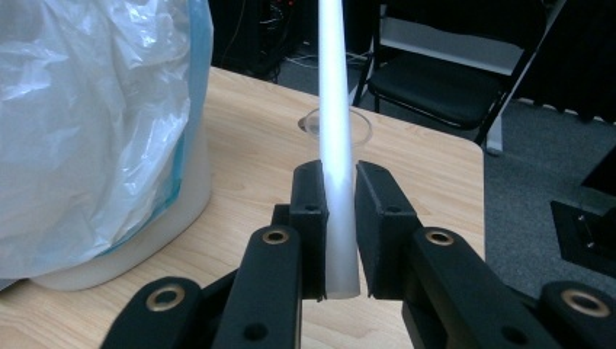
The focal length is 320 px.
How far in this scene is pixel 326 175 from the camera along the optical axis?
0.11 m

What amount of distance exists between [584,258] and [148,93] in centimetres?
144.4

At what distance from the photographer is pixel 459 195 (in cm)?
39.8

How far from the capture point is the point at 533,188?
1346mm

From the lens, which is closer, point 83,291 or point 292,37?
point 83,291

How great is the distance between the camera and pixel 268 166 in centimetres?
40.6

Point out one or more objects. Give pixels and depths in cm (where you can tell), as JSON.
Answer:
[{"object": "clear plastic cup", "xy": [363, 127]}, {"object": "stick", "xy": [336, 87], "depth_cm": 13.9}, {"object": "bag", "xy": [87, 124], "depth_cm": 16.5}]

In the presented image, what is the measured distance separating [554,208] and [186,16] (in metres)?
1.54

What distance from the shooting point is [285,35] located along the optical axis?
195.8 cm

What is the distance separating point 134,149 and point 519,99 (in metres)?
2.27

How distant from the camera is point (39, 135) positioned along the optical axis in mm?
148

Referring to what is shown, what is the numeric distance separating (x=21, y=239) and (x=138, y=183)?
0.07 metres

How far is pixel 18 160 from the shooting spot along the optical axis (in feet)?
0.48

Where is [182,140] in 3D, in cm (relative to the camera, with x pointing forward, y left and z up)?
(23.0, 9.1, 2.5)

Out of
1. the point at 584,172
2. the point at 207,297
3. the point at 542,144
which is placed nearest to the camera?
the point at 207,297

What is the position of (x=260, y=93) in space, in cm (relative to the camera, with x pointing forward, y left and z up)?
(54.1, 8.0, 13.7)

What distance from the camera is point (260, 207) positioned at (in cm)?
35.5

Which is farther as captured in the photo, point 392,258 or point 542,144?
point 542,144
